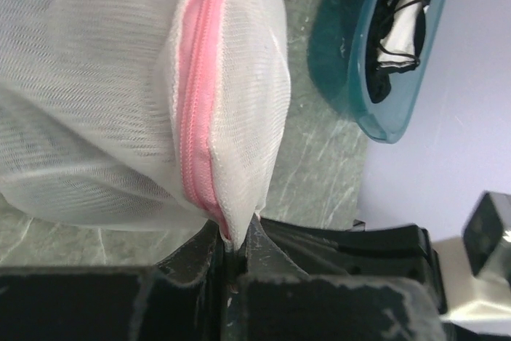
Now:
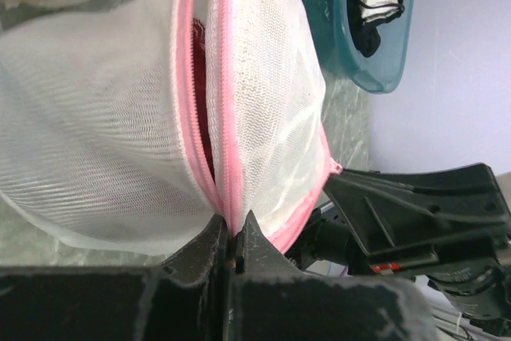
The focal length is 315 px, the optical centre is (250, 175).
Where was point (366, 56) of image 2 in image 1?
[374, 101]
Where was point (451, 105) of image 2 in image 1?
[448, 169]
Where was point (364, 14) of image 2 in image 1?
[380, 58]
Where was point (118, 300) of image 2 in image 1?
on the gripper
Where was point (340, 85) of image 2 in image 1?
[342, 125]
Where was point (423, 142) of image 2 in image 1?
[414, 201]
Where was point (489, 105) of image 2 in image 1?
[487, 177]
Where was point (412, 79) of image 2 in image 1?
[413, 135]
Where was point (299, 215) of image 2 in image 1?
hidden
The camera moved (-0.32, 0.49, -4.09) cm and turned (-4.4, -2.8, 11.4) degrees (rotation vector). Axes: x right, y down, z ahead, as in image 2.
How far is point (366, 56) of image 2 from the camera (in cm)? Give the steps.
In image 1: (374, 101)
Lens distortion: small
Without the rotation = (374, 101) rotated by (4.4, 2.8, -11.4) degrees = (375, 47)
Shift in x = 375 − 366 = 9 px, too small to triangulate
Depth by eye ≈ 50.1 cm
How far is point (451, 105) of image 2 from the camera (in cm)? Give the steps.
In image 1: (448, 169)
Lens distortion: small
Without the rotation = (448, 169) rotated by (4.4, 2.8, -11.4) degrees = (464, 102)
Shift in x = 464 − 451 = 13 px
Pixels from centre = 464 − 250 = 214 px
Depth = (focal length × move right − pixels from centre × move ahead) / shift = (315 × (-0.32) − 214 × (-4.09)) / 13 = (-100.8 − (-875.26)) / 13 = 774.46 / 13 = 59.6 cm
